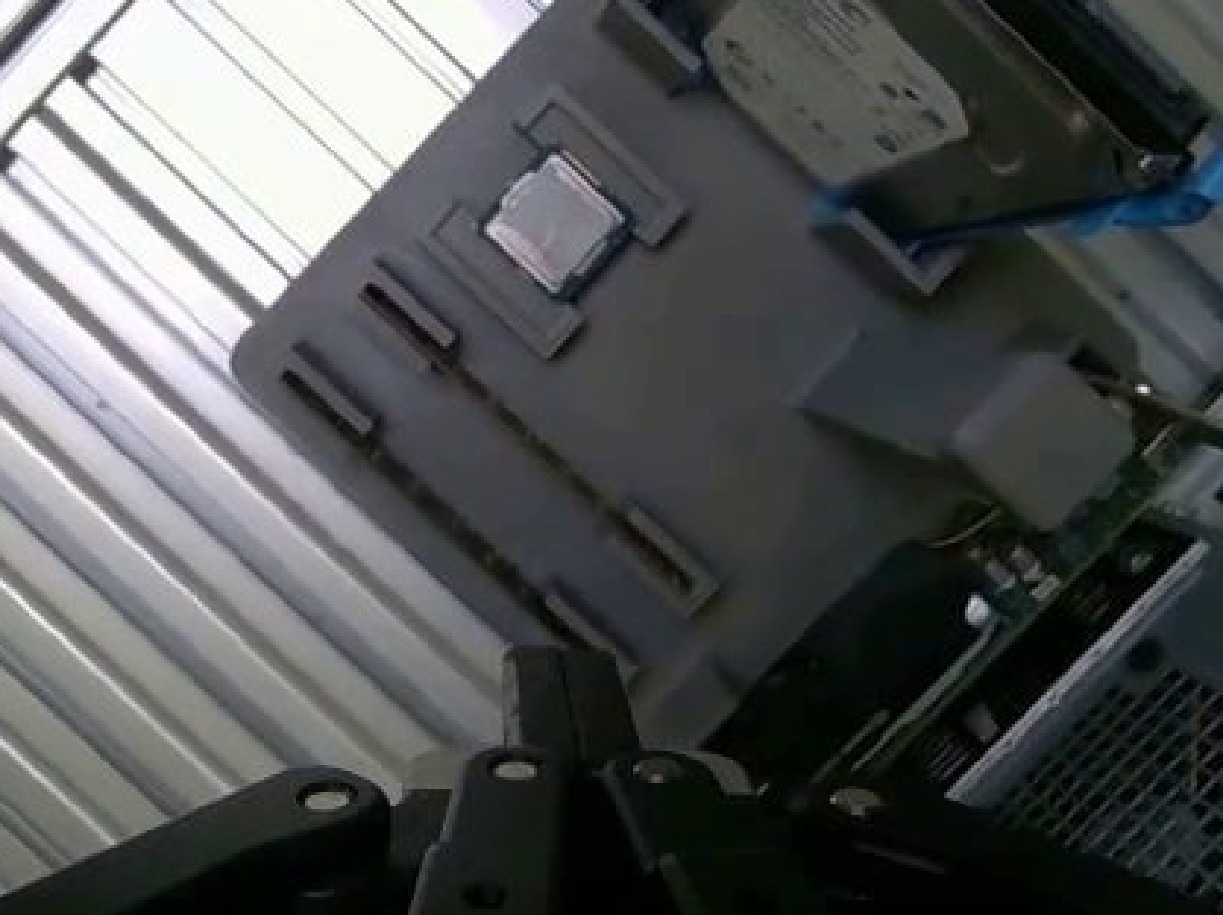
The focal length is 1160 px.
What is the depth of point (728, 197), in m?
0.365
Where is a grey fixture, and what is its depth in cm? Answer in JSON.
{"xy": [769, 356], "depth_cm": 36.7}
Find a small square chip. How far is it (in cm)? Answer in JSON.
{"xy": [552, 230], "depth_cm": 35.4}
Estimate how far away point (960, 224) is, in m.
0.302
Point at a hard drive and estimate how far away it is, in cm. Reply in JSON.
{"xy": [854, 48], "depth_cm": 26.7}
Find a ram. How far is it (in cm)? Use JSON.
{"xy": [514, 444], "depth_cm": 36.7}
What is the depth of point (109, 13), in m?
0.370
